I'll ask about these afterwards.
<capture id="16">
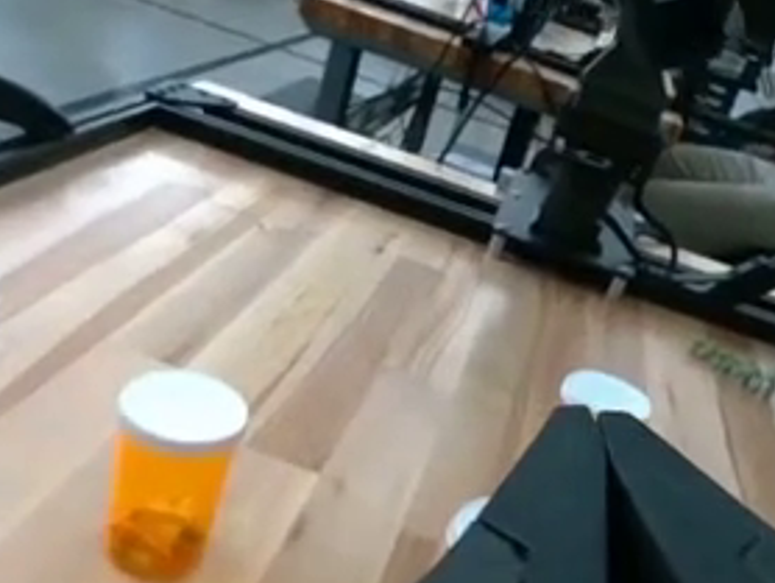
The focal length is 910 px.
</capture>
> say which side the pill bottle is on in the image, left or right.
left
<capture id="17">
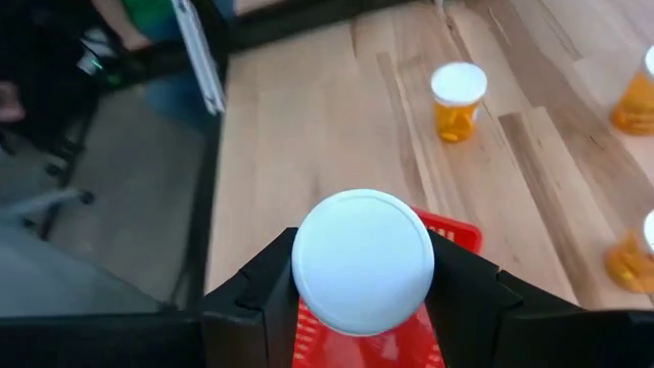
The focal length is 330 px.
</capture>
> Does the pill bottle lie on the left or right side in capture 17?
right
